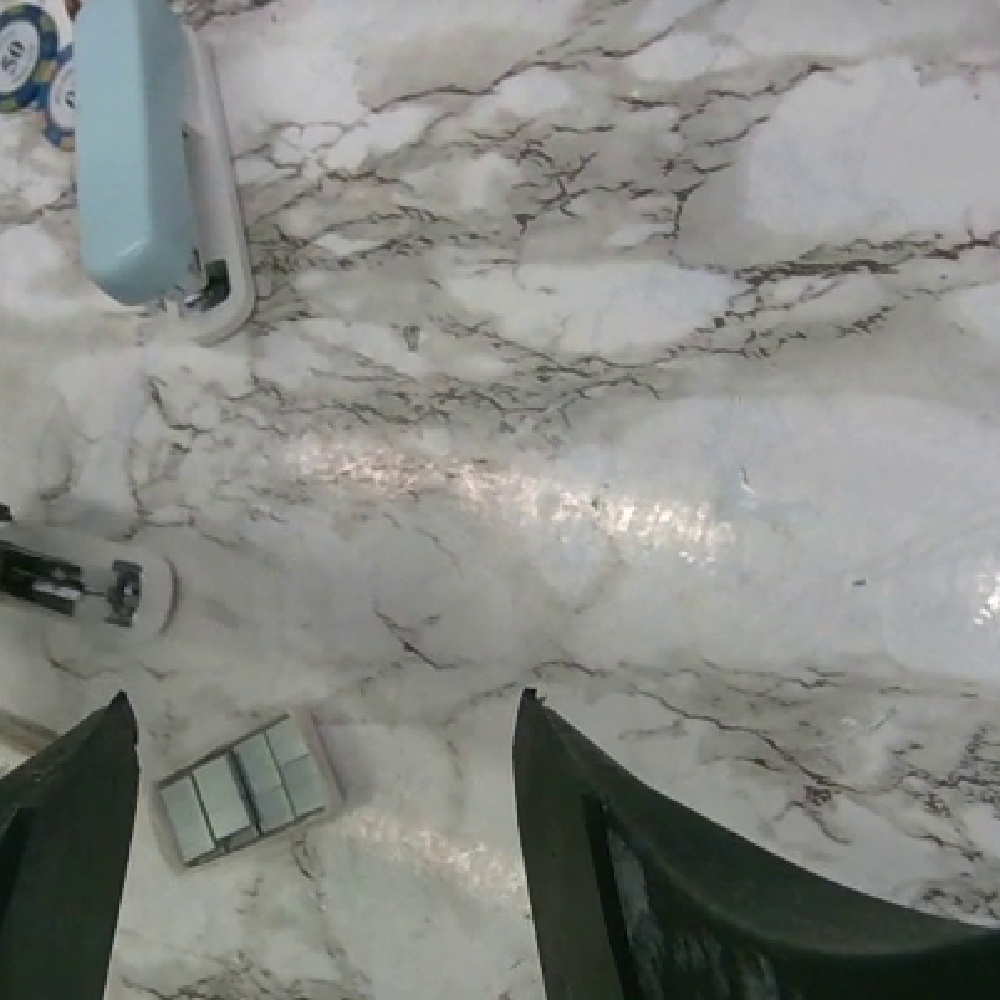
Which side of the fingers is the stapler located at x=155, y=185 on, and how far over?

left 50 mm

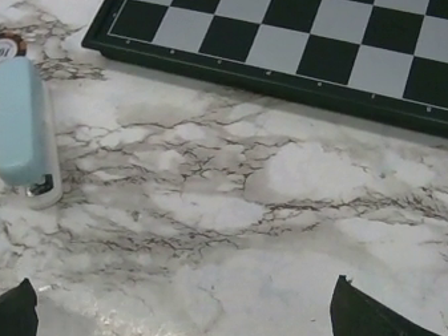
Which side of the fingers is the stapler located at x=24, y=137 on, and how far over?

left 105 mm

